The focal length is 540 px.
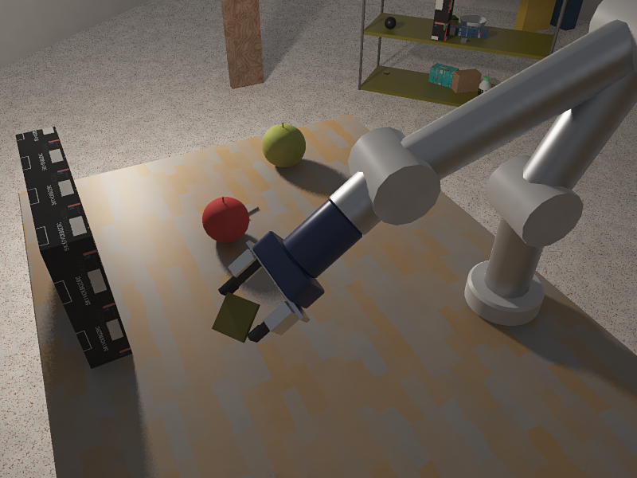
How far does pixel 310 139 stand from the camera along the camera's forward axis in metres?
1.129

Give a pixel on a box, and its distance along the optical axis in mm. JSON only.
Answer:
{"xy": [70, 248], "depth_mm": 570}

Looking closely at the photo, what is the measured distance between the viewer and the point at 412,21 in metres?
2.691

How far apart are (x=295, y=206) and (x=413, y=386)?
1.324ft

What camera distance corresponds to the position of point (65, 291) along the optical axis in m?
0.598

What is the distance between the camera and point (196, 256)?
2.776 feet

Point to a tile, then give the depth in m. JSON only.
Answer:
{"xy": [236, 317], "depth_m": 0.638}

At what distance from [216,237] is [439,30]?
2.013 meters

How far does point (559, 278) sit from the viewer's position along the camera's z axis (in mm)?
1707

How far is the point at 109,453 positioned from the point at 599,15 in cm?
70.6

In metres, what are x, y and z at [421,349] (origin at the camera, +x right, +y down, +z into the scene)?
(0.135, 0.144, 0.707)

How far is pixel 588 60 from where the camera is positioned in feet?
1.777

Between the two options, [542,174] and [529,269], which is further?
[529,269]

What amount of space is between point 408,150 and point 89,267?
37.2cm

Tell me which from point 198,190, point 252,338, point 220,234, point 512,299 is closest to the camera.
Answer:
point 252,338

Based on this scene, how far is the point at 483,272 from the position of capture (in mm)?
769

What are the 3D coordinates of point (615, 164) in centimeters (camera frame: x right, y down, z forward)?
(122.2, -30.7, 222.5)

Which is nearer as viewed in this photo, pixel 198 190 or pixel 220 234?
pixel 220 234

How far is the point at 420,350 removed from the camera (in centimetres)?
70.6
